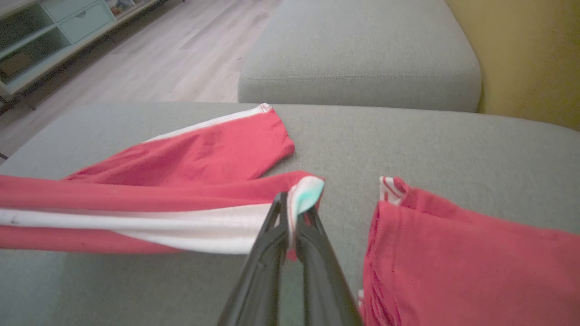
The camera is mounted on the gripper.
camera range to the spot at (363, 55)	0.479 m.
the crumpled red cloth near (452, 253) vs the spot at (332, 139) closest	The crumpled red cloth near (452, 253).
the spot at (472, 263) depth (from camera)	0.157 m.
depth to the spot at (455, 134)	0.294 m.
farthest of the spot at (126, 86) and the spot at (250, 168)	The spot at (126, 86).
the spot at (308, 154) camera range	0.292 m.
